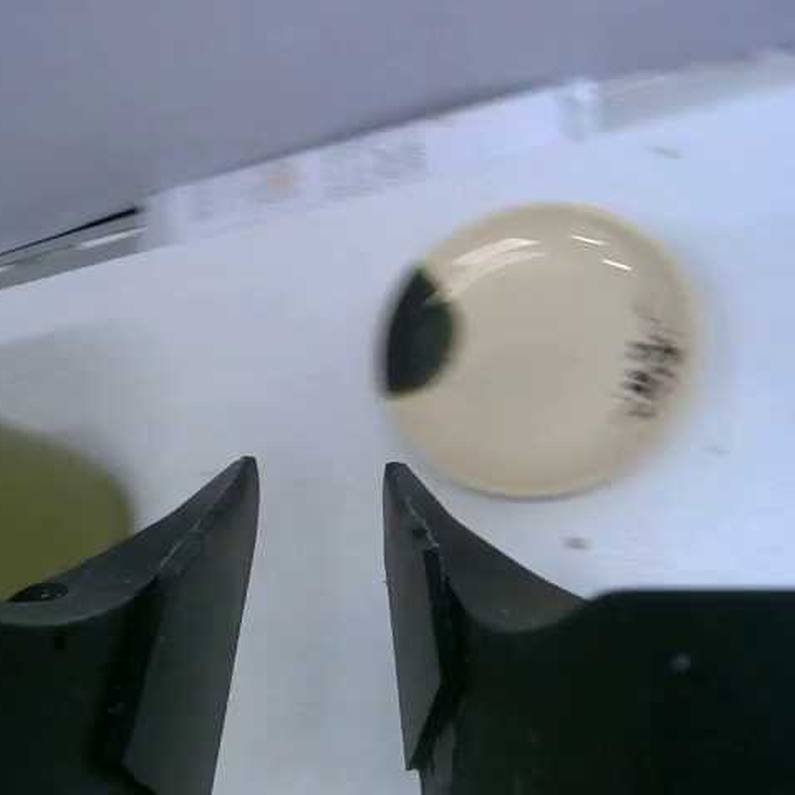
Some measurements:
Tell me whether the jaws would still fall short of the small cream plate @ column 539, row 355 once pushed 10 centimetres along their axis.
yes

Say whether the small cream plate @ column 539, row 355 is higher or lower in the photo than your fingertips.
higher

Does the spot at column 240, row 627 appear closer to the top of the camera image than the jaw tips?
no

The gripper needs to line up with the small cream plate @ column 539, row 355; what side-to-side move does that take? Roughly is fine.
right 10 centimetres

